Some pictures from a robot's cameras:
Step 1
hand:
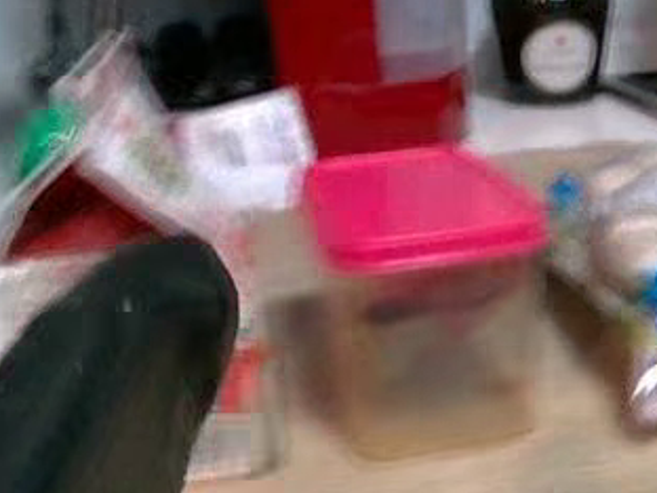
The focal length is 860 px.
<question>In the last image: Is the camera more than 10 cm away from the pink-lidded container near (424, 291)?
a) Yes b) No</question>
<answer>a) Yes</answer>
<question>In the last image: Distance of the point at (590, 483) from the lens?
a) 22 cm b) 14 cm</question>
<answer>a) 22 cm</answer>
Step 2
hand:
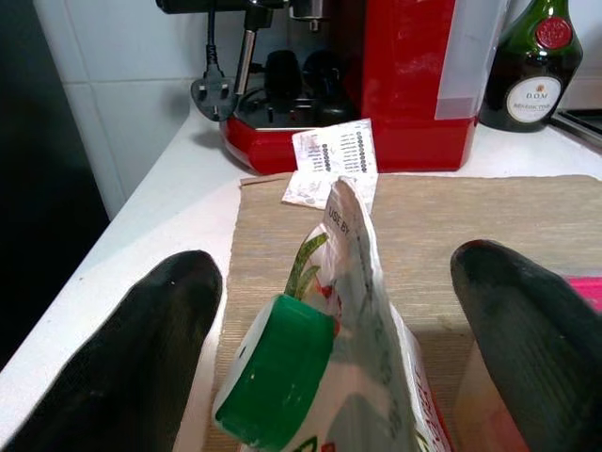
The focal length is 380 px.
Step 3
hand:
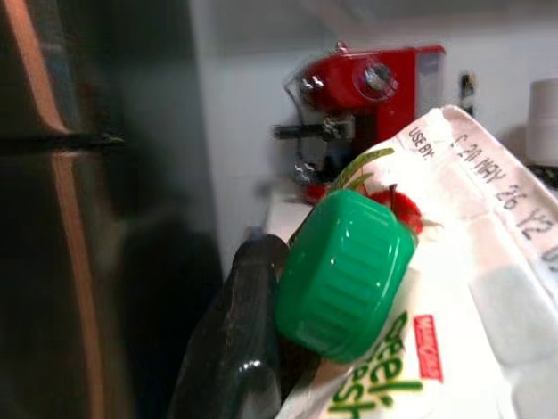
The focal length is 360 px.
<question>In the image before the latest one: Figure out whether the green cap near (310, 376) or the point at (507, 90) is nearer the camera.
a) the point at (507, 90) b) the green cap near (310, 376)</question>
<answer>b) the green cap near (310, 376)</answer>
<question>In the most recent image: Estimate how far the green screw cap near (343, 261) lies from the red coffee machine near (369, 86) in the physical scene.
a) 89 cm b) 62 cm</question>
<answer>b) 62 cm</answer>
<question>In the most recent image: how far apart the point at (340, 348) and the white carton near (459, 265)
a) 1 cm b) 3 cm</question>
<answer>b) 3 cm</answer>
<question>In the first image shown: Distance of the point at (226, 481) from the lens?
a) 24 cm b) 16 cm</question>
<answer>a) 24 cm</answer>
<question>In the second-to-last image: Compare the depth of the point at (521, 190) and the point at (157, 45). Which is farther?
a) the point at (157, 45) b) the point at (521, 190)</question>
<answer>a) the point at (157, 45)</answer>
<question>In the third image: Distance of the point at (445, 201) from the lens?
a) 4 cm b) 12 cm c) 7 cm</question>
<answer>c) 7 cm</answer>
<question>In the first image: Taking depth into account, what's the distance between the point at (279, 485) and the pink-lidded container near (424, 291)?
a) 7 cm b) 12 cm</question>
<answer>a) 7 cm</answer>
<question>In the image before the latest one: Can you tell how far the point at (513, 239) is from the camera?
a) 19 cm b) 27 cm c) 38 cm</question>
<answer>b) 27 cm</answer>
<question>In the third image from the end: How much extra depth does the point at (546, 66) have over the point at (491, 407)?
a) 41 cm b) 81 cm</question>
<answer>a) 41 cm</answer>
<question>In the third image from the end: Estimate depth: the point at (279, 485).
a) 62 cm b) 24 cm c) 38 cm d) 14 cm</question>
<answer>b) 24 cm</answer>
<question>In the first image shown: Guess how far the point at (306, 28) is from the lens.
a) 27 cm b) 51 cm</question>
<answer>b) 51 cm</answer>
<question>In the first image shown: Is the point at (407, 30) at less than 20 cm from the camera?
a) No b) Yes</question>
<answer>a) No</answer>
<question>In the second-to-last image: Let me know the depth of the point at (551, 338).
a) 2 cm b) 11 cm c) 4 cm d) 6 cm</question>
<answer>d) 6 cm</answer>
